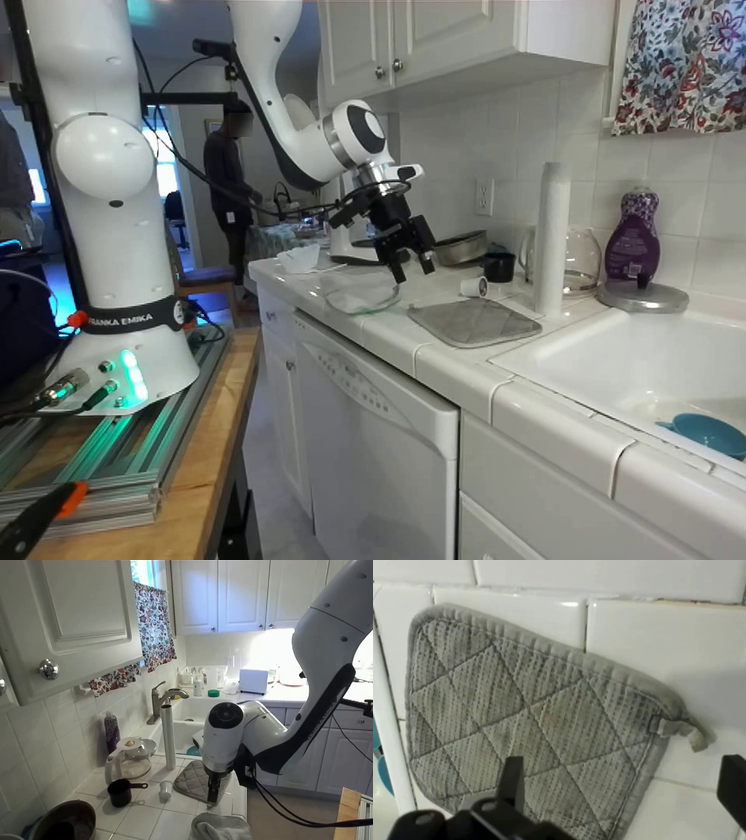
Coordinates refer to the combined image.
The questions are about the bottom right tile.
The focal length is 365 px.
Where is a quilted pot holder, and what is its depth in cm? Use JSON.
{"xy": [533, 721], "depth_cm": 25.2}
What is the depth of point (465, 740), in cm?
28.9
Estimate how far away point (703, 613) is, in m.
0.189
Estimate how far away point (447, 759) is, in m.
0.306
